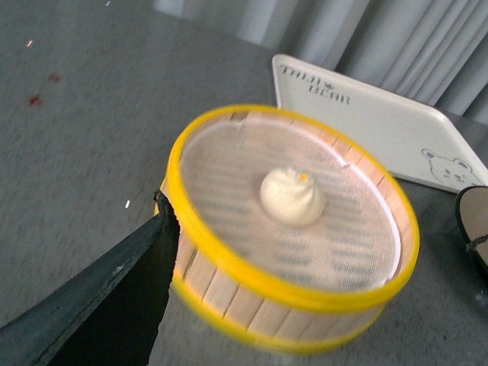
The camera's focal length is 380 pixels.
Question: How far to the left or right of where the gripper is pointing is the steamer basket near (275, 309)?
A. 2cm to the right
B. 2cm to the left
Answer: B

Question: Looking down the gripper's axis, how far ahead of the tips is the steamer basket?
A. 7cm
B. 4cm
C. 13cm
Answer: A

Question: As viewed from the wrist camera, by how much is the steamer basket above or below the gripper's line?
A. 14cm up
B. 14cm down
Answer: B

